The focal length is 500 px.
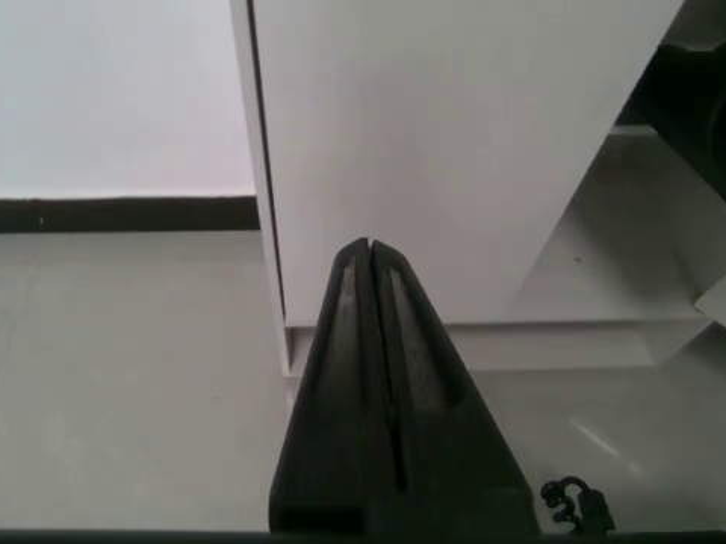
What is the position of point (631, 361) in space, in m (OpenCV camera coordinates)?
(0.335, 0.114, 0.642)

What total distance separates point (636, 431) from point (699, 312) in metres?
0.17

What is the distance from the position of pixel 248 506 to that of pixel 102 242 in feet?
1.37

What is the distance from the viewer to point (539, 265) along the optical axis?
0.55 meters

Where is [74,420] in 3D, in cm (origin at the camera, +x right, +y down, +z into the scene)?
(-33.1, 17.1, 53.7)

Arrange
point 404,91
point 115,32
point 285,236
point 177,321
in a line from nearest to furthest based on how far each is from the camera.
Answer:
point 404,91 < point 285,236 < point 115,32 < point 177,321

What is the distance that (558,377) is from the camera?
0.63 m

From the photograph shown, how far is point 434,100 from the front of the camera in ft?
1.00

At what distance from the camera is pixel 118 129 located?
1.878 ft

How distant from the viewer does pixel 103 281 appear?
25.20 inches

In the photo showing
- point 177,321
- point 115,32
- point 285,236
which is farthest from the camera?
point 177,321

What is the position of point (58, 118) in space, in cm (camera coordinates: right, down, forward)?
(-35.9, -18.0, 55.3)

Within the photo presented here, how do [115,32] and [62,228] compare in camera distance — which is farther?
[62,228]

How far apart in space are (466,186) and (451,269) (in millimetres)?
97

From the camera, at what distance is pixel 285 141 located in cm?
31.5

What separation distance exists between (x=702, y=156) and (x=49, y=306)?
69.7cm

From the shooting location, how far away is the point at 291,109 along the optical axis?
29.7 cm

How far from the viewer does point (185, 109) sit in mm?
561

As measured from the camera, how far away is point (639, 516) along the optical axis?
548mm

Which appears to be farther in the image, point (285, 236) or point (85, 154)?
point (85, 154)

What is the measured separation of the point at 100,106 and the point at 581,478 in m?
0.69

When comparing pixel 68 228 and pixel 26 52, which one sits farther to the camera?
pixel 68 228

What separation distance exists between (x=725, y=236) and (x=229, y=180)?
22.00 inches
